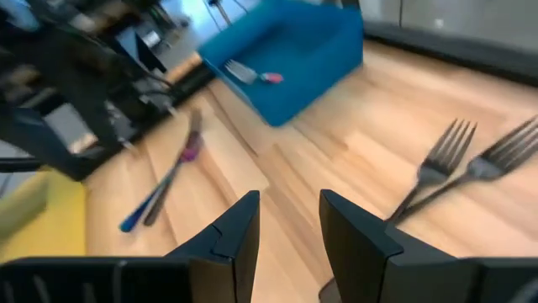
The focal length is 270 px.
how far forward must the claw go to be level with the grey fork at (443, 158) Approximately 14.2 cm.
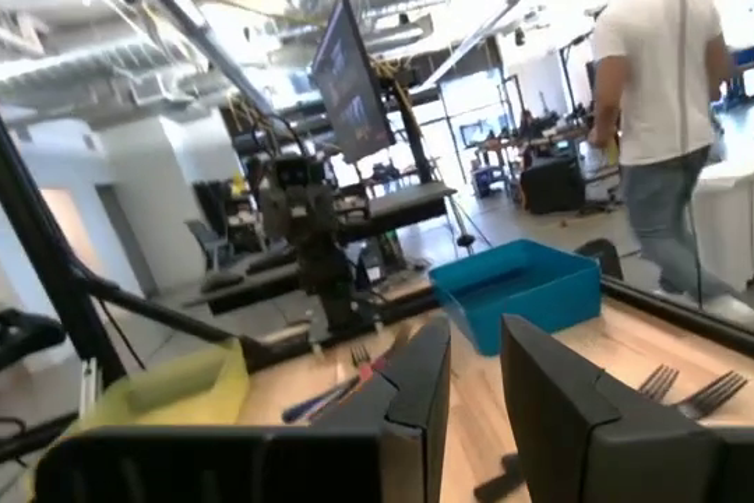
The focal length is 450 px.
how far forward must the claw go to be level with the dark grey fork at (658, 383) Approximately 25.2 cm.
